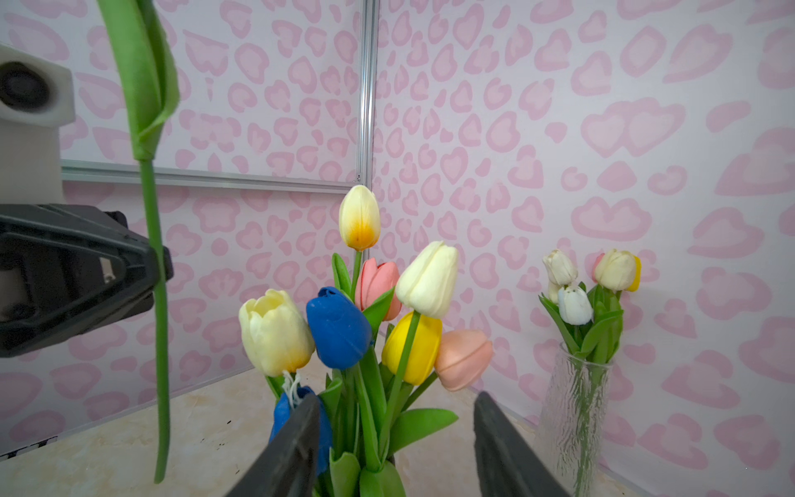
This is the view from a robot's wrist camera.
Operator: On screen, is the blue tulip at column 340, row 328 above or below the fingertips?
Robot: above
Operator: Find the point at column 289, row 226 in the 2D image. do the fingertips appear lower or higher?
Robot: lower
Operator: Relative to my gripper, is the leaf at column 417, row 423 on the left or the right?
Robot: right
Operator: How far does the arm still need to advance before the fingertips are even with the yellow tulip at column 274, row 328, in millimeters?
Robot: 47 millimeters
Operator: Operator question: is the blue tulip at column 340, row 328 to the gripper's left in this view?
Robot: yep
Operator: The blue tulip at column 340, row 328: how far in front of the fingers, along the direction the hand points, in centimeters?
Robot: 5.3 centimeters
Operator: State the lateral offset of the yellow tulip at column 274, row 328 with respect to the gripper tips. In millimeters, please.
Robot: 59 millimeters left
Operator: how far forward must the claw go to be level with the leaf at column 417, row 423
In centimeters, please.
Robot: 5.4 centimeters
